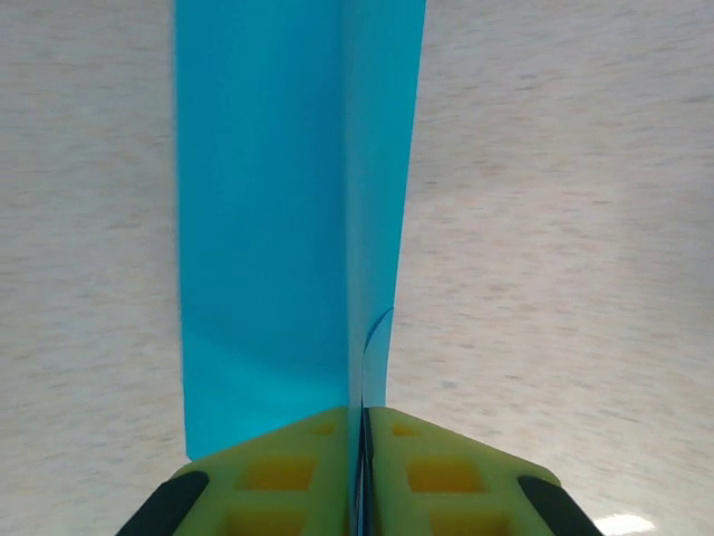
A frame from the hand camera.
* **measured depth of the spot at <152, 402>:** 276 mm
* **the teal paper near <269, 223> camera depth:** 288 mm
* **measured depth of the spot at <348, 155>:** 290 mm
* **viewer distance to the spot at <459, 274>:** 275 mm
